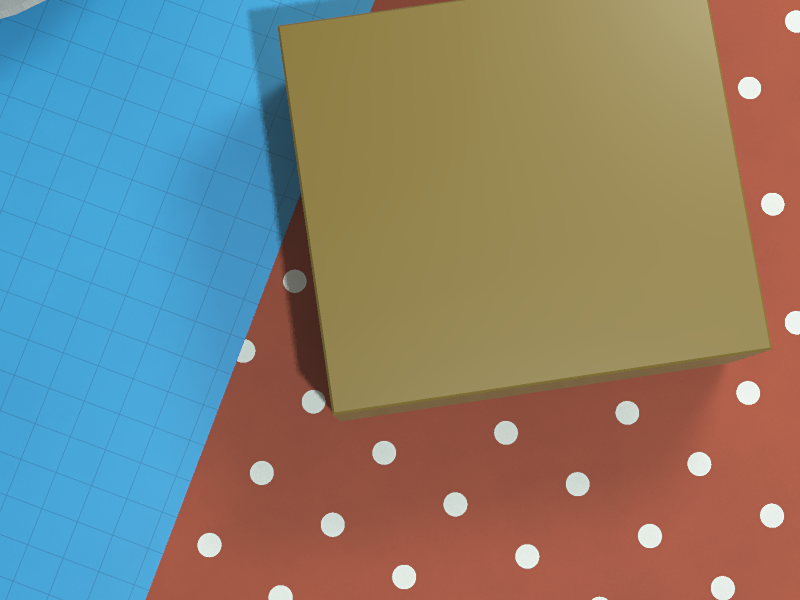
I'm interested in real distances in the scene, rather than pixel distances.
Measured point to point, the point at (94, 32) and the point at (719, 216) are 26.5 centimeters apart.
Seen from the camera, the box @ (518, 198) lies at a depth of 49.1 centimeters.
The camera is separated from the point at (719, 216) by 49.0 centimeters.
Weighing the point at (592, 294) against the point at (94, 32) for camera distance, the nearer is the point at (592, 294).
